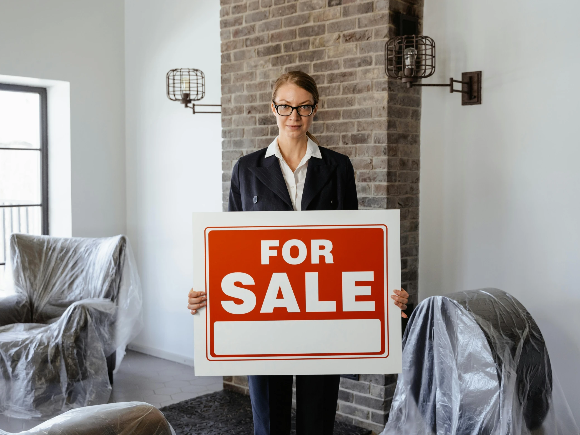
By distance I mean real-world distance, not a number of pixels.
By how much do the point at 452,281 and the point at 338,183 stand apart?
138cm

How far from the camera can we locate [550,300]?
2.64 metres

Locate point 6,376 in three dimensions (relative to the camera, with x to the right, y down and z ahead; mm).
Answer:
(-1557, 874, 3170)

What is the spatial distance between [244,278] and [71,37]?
3313 mm

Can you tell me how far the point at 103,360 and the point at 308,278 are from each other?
2114 millimetres

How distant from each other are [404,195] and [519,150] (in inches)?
23.2

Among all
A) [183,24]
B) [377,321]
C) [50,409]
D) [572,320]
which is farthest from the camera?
[183,24]

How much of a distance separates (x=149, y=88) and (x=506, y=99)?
2702mm

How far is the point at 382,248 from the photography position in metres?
1.68

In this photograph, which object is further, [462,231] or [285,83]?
[462,231]

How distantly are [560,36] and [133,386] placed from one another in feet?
10.3

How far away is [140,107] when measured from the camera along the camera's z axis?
4.48 meters

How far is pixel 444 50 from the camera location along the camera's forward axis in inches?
115

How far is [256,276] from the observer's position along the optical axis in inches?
66.1

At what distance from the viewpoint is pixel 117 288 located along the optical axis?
355 centimetres

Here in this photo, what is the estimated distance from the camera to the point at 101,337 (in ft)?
11.1

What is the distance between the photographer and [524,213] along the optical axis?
8.89 feet

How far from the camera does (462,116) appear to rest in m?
2.90

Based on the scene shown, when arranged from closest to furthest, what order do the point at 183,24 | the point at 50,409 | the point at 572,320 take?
the point at 572,320
the point at 50,409
the point at 183,24

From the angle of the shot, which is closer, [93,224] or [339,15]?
[339,15]

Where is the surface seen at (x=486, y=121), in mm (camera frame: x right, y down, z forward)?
(955, -467, 2815)

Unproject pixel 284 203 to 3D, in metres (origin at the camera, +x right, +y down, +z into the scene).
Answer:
(-0.02, -0.04, 1.81)

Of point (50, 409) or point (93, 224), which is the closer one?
point (50, 409)
